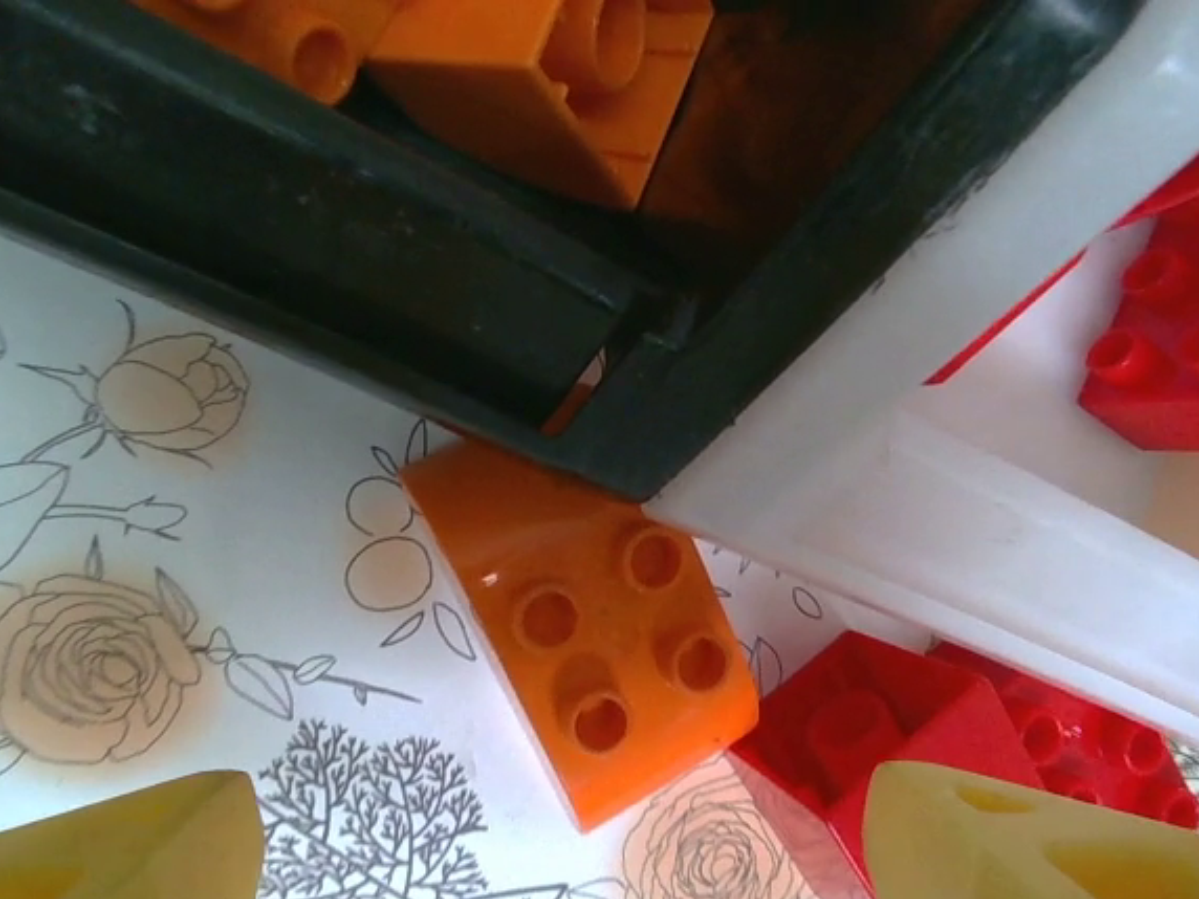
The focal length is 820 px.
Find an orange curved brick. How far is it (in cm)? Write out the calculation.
Location: (594, 602)
Endpoints: (495, 649), (694, 550)
Span in the image = √((694 − 495)² + (649 − 550)²) = 222 px
Real span ≈ 3.0 cm
Distance = focal length × real span ÷ span in the image = 820 × 3.0 ÷ 222 = 11.1 cm
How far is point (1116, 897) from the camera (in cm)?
7.1
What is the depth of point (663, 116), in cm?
10.9
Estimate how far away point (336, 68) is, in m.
0.09
